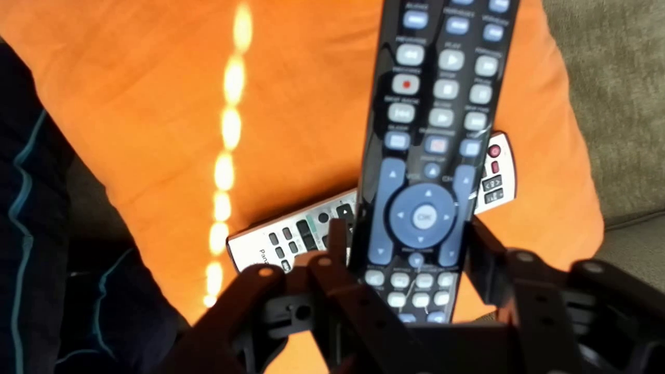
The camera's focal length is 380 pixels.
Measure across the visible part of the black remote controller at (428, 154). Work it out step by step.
True size ≈ 4.4 cm
Edge pixels: (366, 142), (482, 165)
Size in the image = √((482 − 366)² + (165 − 142)²) = 118 px
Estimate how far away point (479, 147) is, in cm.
14.0
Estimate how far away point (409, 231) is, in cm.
14.6
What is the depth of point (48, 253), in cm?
32.3
